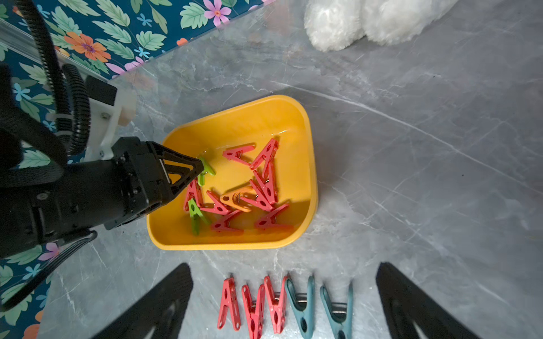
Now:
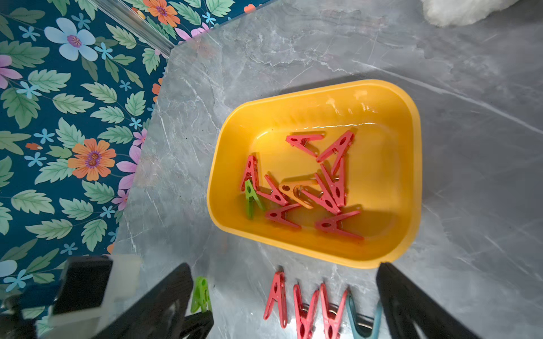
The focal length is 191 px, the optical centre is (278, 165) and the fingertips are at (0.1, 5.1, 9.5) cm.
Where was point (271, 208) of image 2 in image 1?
[215, 220]
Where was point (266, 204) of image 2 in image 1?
[210, 218]
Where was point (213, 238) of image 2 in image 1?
[163, 265]
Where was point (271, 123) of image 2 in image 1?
[207, 142]
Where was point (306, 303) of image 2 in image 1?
[254, 300]
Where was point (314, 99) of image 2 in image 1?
[238, 116]
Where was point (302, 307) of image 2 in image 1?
[252, 304]
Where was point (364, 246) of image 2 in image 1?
[292, 231]
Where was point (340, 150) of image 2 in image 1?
[267, 156]
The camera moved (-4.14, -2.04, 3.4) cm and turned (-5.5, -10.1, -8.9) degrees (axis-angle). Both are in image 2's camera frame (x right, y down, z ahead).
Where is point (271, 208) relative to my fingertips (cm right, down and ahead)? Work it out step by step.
In image 1: (215, 220)
Lens distortion: small
Without the rotation = (215, 220) rotated by (5.5, 10.1, 8.9) degrees = (246, 192)
Shift in x = 246 − 271 = -25 px
Pixels from centre = 246 − 278 = -32 px
Depth = (focal length × move right − pixels from centre × move ahead) ÷ shift = (191 × (-4.14) − (-32) × 3.4) ÷ (-25) = (-790.74 − (-108.8)) ÷ (-25) = -681.94 ÷ (-25) = 27.3 cm
Right of the camera ≈ -1.0 cm
Down from the camera ≈ 5.8 cm
From the fingertips = (right, down, depth) − fingertips = (-1.0, 5.8, 27.3) − (0.1, 5.1, 9.5) = (-1.1, 0.7, 17.8) cm
Would the fingertips close on that exact spot? no
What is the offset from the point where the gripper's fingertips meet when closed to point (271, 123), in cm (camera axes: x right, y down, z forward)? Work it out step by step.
In image 1: (207, 142)
Lens distortion: small
Without the rotation = (207, 142) rotated by (5.5, 10.1, 8.9) degrees = (248, 117)
Shift in x = 248 − 271 = -23 px
Pixels from centre = 248 − 278 = -30 px
Depth = (focal length × move right − pixels from centre × move ahead) ÷ shift = (191 × (-4.14) − (-30) × 3.4) ÷ (-23) = (-790.74 − (-102)) ÷ (-23) = -688.74 ÷ (-23) = 29.9 cm
Right of the camera ≈ -1.2 cm
Down from the camera ≈ -6.2 cm
From the fingertips = (right, down, depth) − fingertips = (-1.2, -6.2, 29.9) − (0.1, 5.1, 9.5) = (-1.3, -11.3, 20.4) cm
Would the fingertips close on that exact spot? no
